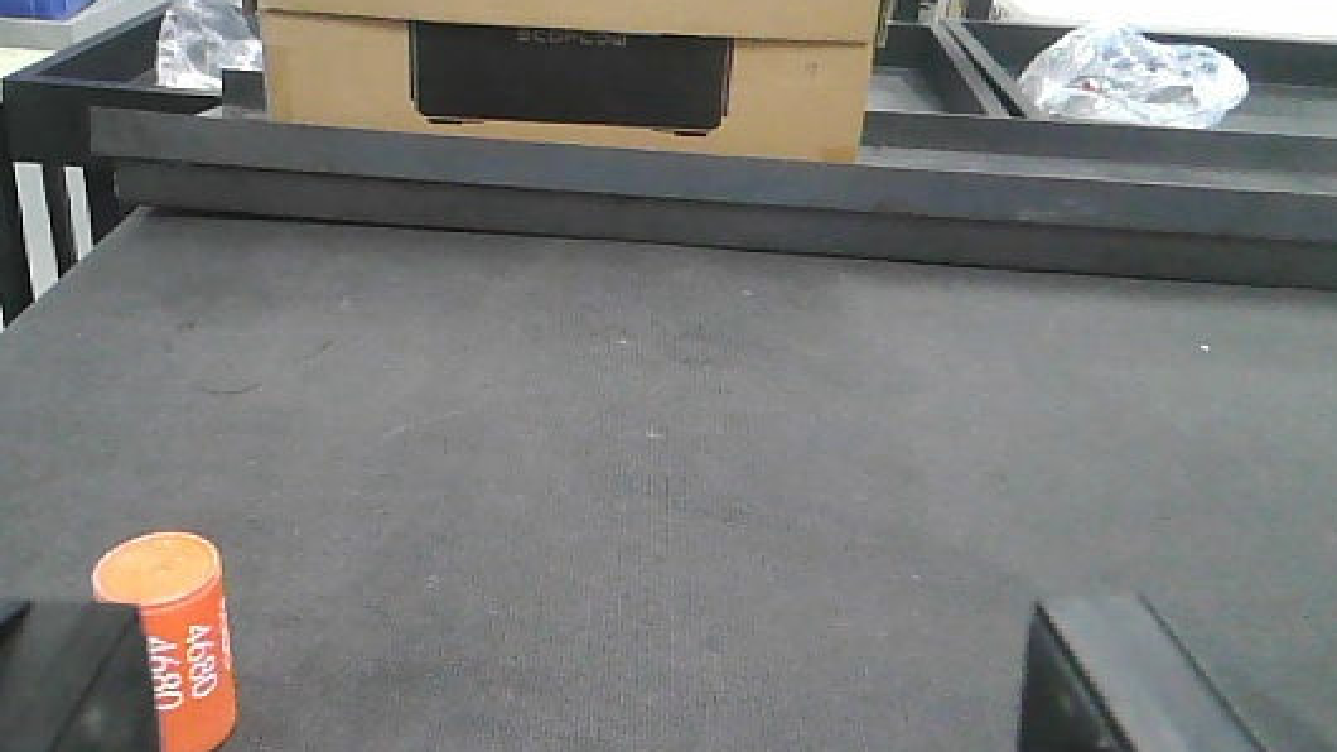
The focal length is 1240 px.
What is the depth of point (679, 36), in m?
0.949
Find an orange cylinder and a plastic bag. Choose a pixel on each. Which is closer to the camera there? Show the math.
Orange cylinder: pixel (160, 574), depth ≈ 46.9 cm
Plastic bag: pixel (1101, 71), depth ≈ 119.5 cm
Depths: 46.9 < 119.5
Closer: orange cylinder
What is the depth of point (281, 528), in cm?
61.1
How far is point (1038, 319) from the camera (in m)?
0.853
